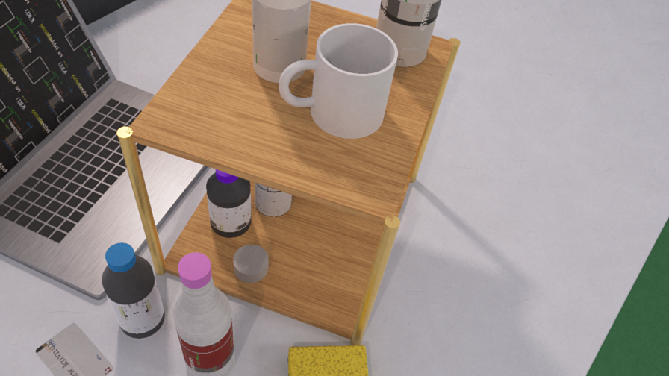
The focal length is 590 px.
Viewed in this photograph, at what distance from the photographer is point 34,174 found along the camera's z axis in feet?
2.840

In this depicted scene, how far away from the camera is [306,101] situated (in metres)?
0.607

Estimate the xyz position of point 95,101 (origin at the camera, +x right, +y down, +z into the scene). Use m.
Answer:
(-0.393, -0.142, 0.969)

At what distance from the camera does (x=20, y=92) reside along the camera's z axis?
85.3cm

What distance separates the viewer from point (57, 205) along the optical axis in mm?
836

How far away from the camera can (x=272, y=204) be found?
0.835 metres

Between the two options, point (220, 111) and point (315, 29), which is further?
point (315, 29)

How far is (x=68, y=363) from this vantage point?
71.2 centimetres

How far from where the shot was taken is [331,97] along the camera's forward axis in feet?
1.893

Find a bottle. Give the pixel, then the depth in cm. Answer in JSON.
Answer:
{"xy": [203, 320], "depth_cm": 59.4}

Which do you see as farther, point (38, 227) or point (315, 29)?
point (38, 227)

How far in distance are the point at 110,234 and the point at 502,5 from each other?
0.944 meters

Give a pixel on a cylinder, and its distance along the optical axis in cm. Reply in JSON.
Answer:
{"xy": [251, 263], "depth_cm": 78.6}

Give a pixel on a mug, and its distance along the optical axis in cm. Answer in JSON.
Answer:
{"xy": [343, 91], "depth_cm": 56.4}

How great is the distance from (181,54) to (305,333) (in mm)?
589

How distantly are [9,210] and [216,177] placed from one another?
0.313 metres

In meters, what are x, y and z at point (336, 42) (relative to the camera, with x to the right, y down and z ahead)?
(0.002, -0.150, 0.604)

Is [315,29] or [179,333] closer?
[179,333]

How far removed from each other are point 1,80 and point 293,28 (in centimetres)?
48.1

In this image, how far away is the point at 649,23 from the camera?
1296 millimetres
